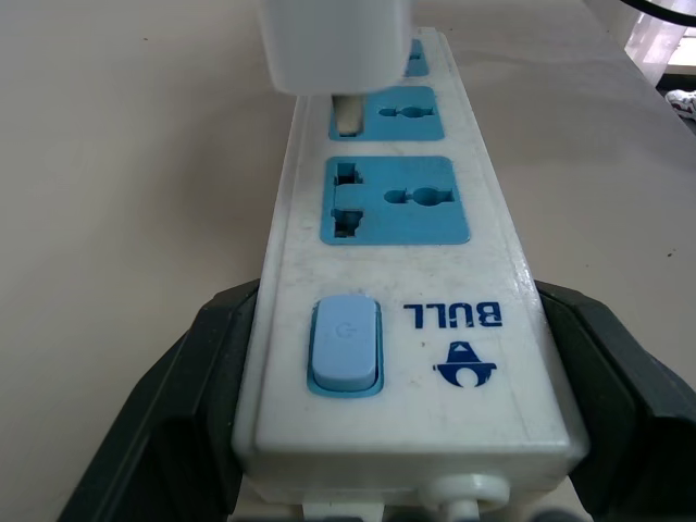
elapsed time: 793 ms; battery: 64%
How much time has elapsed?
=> 793 ms
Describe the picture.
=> A white power strip with blue sockets and a blue switch lies on a pale surface between two black gripper fingers, with a white plug-like object above one of its sockets.
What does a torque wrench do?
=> It tightens a bolt or nut to a set torque.
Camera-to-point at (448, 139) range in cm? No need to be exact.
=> 12 cm.
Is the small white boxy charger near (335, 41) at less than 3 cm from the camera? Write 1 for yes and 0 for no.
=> 0
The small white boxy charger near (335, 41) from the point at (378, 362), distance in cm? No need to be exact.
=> 5 cm.
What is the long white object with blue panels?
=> It is a power strip.
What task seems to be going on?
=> The gripper seems to be handling a power strip, perhaps to plug something in or unplug it.
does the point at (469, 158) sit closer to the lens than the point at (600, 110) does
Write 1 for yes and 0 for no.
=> 1
